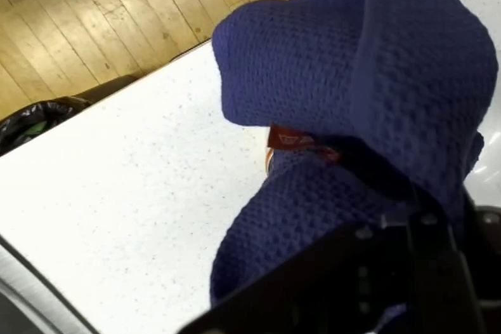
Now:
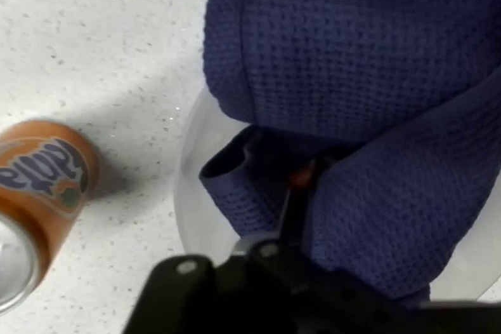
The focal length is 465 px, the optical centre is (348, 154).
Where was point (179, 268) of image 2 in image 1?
on the gripper
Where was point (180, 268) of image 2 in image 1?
on the gripper
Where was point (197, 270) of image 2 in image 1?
on the gripper
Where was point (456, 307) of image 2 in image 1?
on the gripper
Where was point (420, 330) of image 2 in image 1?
on the gripper
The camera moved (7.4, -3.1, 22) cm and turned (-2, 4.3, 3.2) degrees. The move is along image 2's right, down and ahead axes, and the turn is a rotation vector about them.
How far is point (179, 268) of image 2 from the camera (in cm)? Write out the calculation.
In image 1: it moves with the camera, so can't triangulate
Depth by eye ≈ 10.7 cm
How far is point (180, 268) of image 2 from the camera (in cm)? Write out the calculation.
In image 1: it moves with the camera, so can't triangulate
Depth by eye ≈ 10.7 cm
